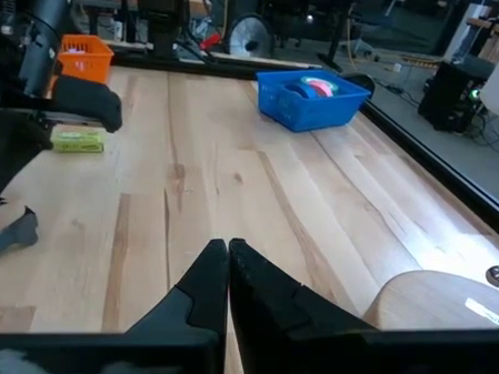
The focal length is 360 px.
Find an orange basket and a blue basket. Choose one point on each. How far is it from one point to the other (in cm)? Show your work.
Orange basket: at (85, 54), depth ~ 52.3 cm
Blue basket: at (305, 114), depth ~ 50.8 cm
Offset across the image ~ 32.8 cm
Depth offset = 52.3 - 50.8 = 1.5 cm
Total distance = sqrt(offset across the image**2 + depth offset**2) = sqrt(32.8**2 + 1.5**2) = 32.8 cm
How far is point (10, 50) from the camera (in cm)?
23.2
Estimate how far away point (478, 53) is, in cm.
320.5
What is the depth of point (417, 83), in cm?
354.6
